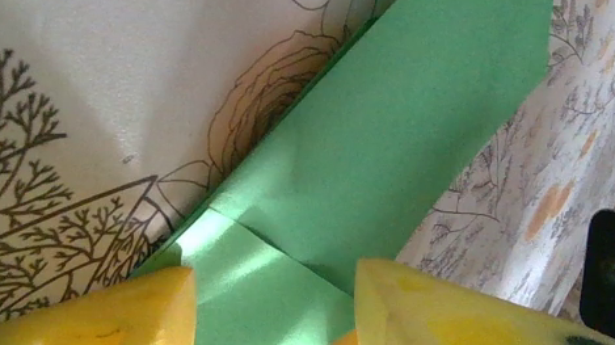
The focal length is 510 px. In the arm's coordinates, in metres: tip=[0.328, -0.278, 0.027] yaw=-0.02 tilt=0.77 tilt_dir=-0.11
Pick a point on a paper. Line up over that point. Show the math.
Paper: at (404, 112)
Where the gripper would land: (241, 259)
Offset right in the picture ≈ 0.043 m
Offset up in the picture ≈ 0.018 m
Picture right, in the arm's axes = (cos(yaw), sin(yaw)) = (cos(-0.02), sin(-0.02)) = (1.000, -0.020)
Picture up, in the arm's axes = (-sin(yaw), cos(yaw)) = (0.020, 1.000)
Move = offset right × picture right + offset up × picture up = 0.043 × (1.000, -0.020) + 0.018 × (0.020, 1.000) = (0.043, 0.017) m
Goal = tip + move = (0.328, -0.278) + (0.043, 0.017) = (0.371, -0.261) m
Distance to move = √(0.043² + 0.017²) = 0.046 m
Lined up already (within 0.02 m)? 0.046 ≥ 0.02, so no
